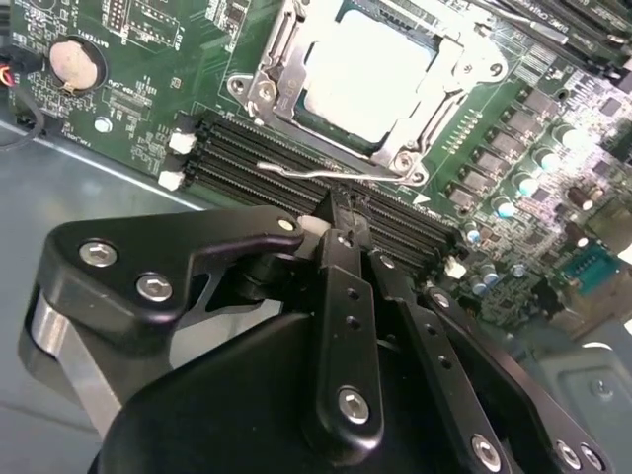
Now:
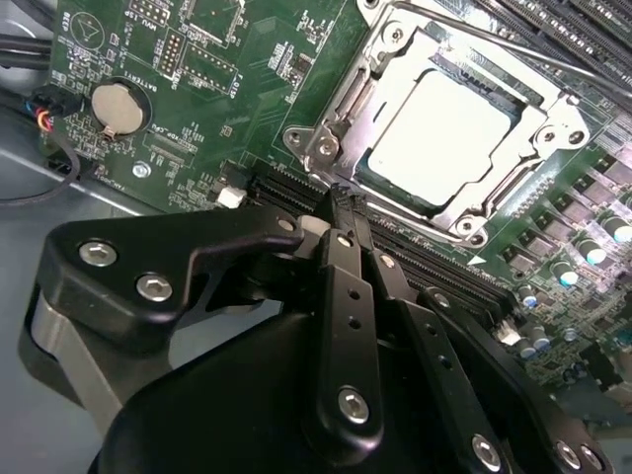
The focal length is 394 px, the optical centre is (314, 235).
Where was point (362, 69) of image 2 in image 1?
[289, 13]
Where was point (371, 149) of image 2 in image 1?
[306, 90]
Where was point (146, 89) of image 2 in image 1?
[99, 46]
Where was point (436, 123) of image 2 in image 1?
[362, 61]
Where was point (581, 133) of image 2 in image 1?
[499, 66]
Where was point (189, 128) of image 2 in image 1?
[142, 82]
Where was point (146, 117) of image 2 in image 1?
[101, 72]
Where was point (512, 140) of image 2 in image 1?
[434, 75]
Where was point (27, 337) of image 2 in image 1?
on the gripper
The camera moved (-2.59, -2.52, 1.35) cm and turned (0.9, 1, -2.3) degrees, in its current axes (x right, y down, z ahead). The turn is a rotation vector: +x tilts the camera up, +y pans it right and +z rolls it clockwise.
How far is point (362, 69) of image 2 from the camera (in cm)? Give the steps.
In image 1: (289, 13)
Lens distortion: small
Corrected for the turn = (289, 13) rotated by (-0.9, -1, 2.3) degrees = (291, 20)
Shift in x = 291 - 362 = -71 px
Pixels from centre = 291 - 314 = -23 px
Depth = (focal length * move right - pixels from centre * move ahead) / shift = (394 * (-2.59) - (-23) * 1.35) / (-71) = (-1020.46 - (-31.05)) / (-71) = -989.41 / (-71) = 13.9 cm
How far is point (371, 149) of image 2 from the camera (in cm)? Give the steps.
In image 1: (306, 90)
Lens distortion: small
Corrected for the turn = (306, 90) rotated by (-0.9, -1, 2.3) degrees = (305, 97)
Shift in x = 305 - 371 = -66 px
Pixels from centre = 305 - 314 = -9 px
Depth = (focal length * move right - pixels from centre * move ahead) / shift = (394 * (-2.59) - (-9) * 1.35) / (-66) = (-1020.46 - (-12.15)) / (-66) = -1008.31 / (-66) = 15.3 cm
